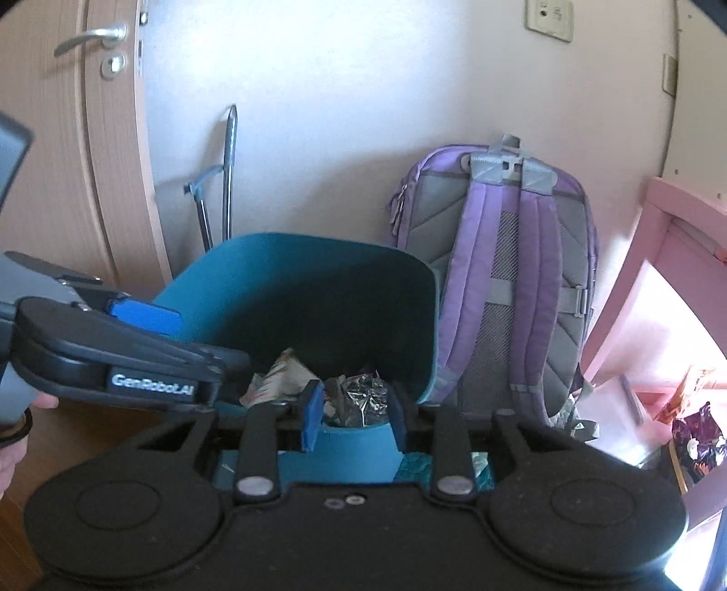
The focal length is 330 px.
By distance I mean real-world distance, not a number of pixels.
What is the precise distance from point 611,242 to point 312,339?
0.583 m

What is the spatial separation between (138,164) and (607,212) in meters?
0.860

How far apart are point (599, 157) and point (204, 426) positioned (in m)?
0.652

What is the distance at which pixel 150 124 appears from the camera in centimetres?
51.6

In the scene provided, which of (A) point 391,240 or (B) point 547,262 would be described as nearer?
(B) point 547,262

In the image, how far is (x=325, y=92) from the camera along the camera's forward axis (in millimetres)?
468

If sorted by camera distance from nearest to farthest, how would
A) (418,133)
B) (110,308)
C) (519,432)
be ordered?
(519,432) < (110,308) < (418,133)

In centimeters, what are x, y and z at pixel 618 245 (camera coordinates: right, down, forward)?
(51.4, -12.1, 50.7)

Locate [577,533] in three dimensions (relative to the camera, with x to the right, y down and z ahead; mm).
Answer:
(36, 37, 37)

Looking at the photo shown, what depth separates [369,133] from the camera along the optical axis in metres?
0.500

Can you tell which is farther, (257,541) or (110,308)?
(110,308)

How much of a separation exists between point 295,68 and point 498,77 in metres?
0.330

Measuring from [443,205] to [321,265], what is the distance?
21.0 centimetres

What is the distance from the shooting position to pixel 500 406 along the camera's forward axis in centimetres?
46.7

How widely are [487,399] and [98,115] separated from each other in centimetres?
82.5

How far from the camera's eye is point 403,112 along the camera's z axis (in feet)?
1.544

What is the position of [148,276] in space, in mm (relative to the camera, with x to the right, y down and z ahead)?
(-438, -64, 607)

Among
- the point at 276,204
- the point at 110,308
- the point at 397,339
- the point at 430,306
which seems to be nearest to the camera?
the point at 110,308

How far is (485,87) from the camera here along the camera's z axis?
1.382 ft

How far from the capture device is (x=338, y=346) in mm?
414

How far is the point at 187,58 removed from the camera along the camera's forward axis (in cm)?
43.6

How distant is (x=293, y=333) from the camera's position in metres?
0.415

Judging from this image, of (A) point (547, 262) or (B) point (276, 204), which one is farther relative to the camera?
(B) point (276, 204)
